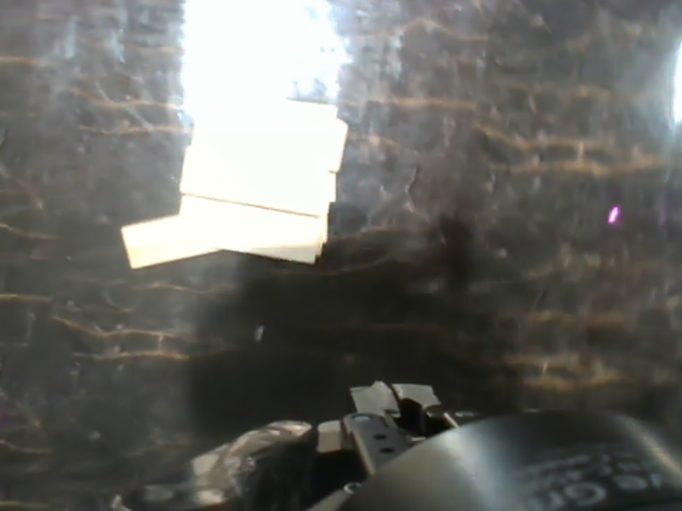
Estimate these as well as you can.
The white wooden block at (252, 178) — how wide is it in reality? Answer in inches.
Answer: 1.1 in
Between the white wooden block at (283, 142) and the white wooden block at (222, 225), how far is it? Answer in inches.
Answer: 2.2 in
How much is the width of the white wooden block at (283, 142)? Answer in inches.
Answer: 1.0 in
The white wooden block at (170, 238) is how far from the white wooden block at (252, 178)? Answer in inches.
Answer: 2.5 in
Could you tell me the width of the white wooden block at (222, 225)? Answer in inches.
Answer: 1.0 in
